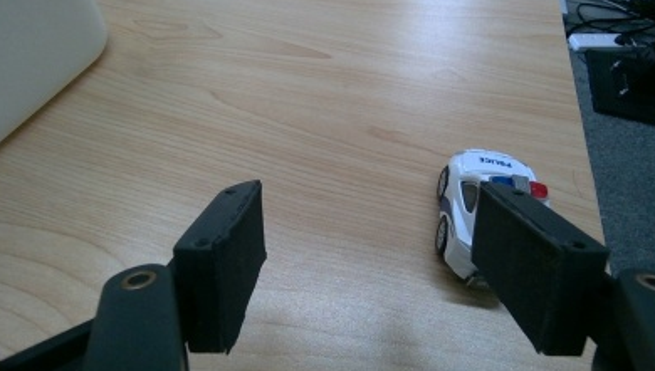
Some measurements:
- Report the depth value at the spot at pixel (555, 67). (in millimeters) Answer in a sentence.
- In camera coordinates, the spot at pixel (555, 67) has a depth of 228 mm.
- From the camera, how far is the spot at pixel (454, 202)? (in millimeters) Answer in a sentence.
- Judging by eye, the spot at pixel (454, 202) is 146 mm from the camera.
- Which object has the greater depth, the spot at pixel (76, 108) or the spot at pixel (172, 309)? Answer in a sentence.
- For the spot at pixel (76, 108) versus the spot at pixel (172, 309), the deeper object is the spot at pixel (76, 108).
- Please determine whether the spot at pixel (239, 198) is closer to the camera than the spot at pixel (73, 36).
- yes
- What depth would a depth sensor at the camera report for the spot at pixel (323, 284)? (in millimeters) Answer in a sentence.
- From where the picture was taken, the spot at pixel (323, 284) is about 148 mm away.
